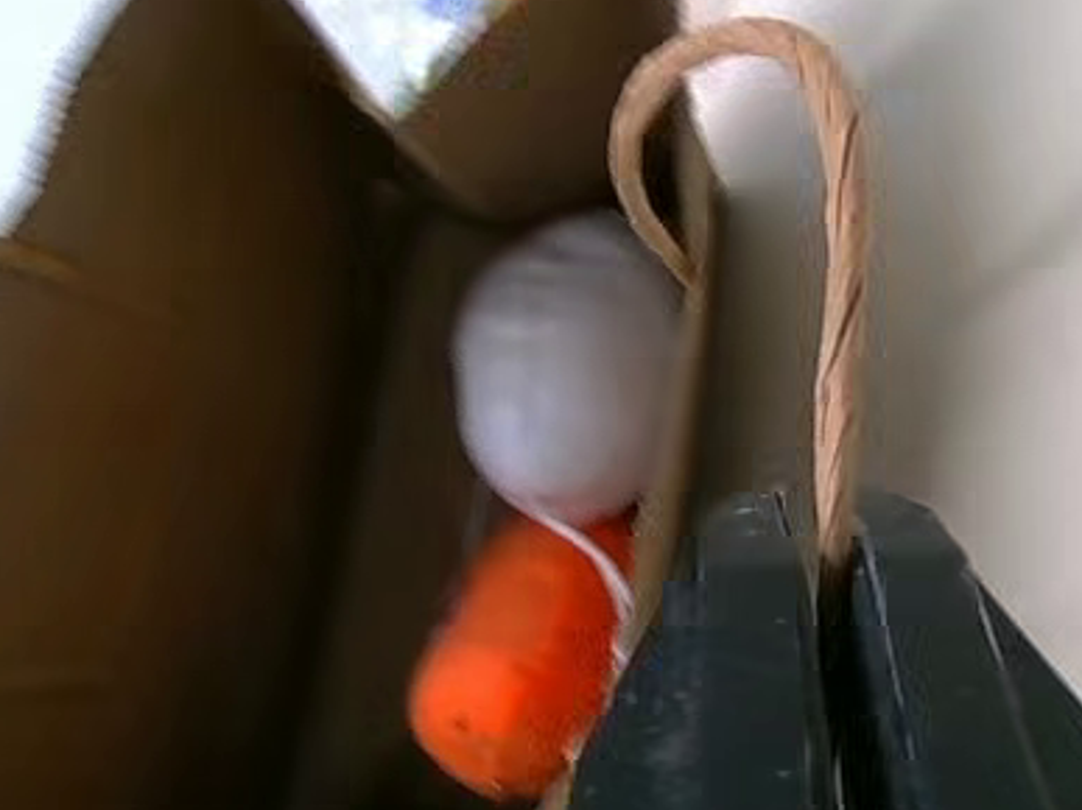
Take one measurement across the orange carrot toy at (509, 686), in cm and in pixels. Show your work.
True span: about 5.8 cm
Endpoints: (460, 779), (581, 553)
Apparent span = sqrt((581 - 460)^2 + (779 - 553)^2) = 256 px
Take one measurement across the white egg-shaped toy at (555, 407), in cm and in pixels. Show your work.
True span: about 7.2 cm
Endpoints: (539, 513), (585, 217)
Apparent span = sqrt((585 - 539)^2 + (513 - 217)^2) = 300 px
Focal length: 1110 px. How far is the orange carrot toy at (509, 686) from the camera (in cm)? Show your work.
Depth = focal length * true span / apparent span = 1110 * 5.8 / 256 = 25.1 cm
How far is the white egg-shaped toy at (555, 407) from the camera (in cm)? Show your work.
Depth = focal length * true span / apparent span = 1110 * 7.2 / 300 = 26.6 cm
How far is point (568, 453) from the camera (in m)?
0.243
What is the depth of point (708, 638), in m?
0.069
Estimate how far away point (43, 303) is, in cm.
22.6
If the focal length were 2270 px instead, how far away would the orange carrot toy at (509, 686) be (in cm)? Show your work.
Depth = focal length * true span / apparent span = 2270 * 5.8 / 256 = 51.4 cm
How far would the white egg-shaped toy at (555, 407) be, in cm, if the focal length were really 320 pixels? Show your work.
Depth = focal length * true span / apparent span = 320 * 7.2 / 300 = 7.7 cm
